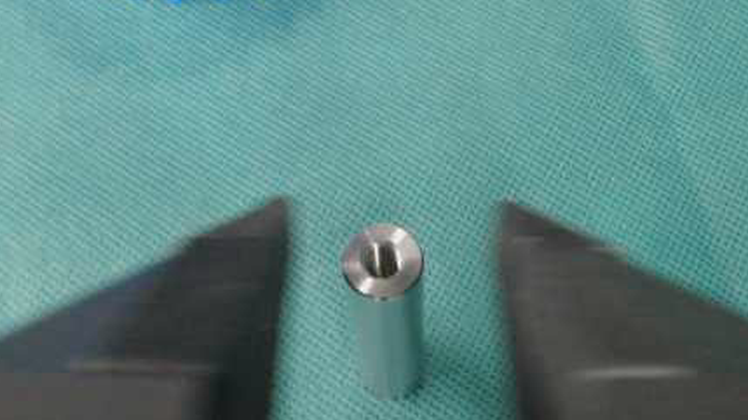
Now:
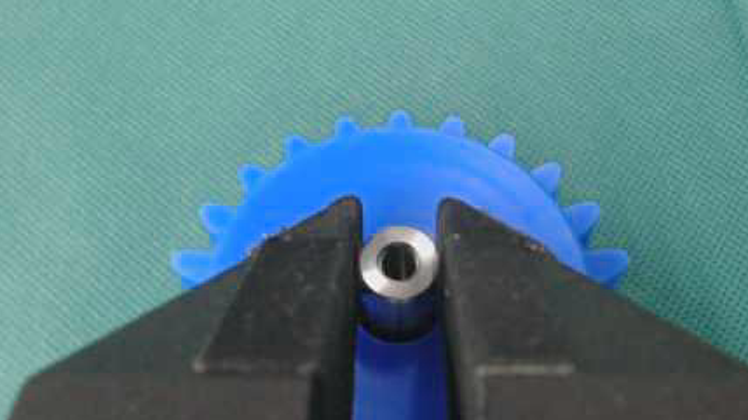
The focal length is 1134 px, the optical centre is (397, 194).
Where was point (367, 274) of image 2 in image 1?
moved
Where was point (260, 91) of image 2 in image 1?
out of view
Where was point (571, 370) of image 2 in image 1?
on the gripper
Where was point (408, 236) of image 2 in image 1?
moved
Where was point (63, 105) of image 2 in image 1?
out of view
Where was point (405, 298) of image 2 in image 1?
moved
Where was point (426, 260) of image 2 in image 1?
moved
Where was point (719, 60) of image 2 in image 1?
out of view
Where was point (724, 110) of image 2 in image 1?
out of view
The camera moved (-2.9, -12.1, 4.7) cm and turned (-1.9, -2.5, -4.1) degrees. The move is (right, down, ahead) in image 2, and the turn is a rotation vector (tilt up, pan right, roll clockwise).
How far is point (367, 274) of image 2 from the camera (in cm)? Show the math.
In image 1: it moved, so can't triangulate
Estimated depth ≈ 14.2 cm
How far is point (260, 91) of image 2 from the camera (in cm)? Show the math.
In image 1: out of view, so can't triangulate
Estimated depth ≈ 23.5 cm
